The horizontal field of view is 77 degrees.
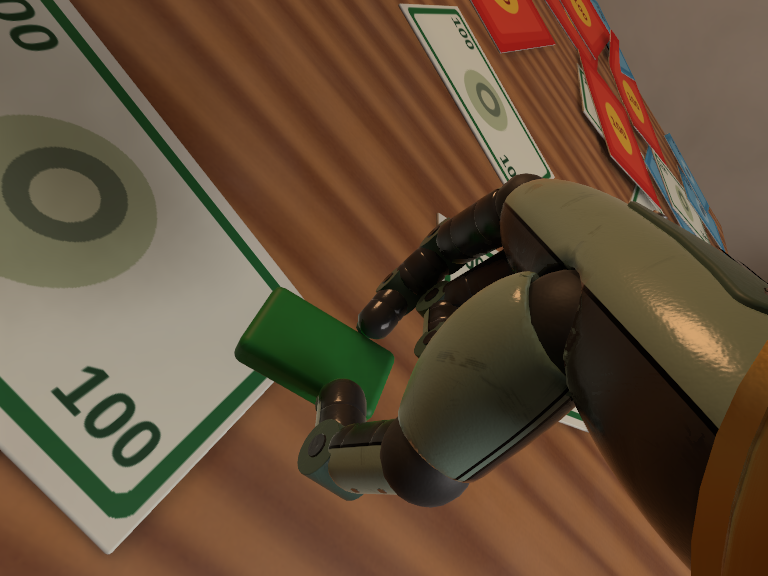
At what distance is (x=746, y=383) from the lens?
4.6 cm

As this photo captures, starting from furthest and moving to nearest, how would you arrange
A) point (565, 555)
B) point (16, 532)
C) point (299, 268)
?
1. point (565, 555)
2. point (299, 268)
3. point (16, 532)

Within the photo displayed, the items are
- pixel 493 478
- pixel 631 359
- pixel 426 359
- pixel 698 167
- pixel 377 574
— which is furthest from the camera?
pixel 698 167

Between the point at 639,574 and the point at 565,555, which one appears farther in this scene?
the point at 639,574

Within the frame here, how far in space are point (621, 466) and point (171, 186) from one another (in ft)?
0.69

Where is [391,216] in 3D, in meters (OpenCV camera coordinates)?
(0.005, -0.048, 0.326)

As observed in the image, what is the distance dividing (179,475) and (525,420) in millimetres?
148

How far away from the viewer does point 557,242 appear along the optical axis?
8.5 cm

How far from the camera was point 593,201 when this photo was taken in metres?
0.09

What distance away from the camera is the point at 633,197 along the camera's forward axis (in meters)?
0.77

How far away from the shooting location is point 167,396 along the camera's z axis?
0.18 meters

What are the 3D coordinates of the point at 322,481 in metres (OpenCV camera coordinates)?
(-0.014, 0.044, 0.111)

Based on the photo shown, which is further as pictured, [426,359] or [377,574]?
[377,574]

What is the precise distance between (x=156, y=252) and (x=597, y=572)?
1.174 feet

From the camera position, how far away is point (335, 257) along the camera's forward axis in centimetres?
27.7

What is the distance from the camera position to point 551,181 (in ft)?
0.35

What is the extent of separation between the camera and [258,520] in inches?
7.69

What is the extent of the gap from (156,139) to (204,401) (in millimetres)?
120

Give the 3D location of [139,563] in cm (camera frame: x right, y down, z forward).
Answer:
(-8.2, 9.3, 16.3)

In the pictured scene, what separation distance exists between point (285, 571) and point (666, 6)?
1897mm

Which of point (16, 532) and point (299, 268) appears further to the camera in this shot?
point (299, 268)

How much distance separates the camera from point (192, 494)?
7.17 inches

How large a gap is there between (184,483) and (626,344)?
0.565ft
